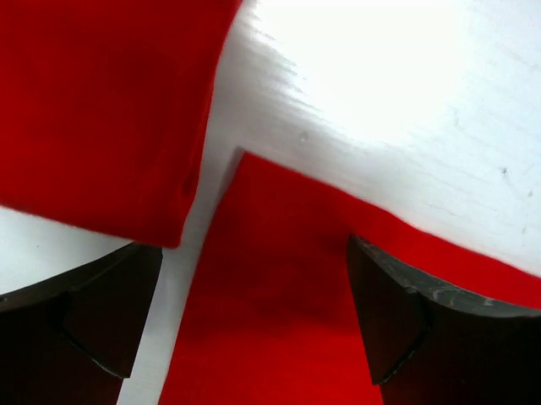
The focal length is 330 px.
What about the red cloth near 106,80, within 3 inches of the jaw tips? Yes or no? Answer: No
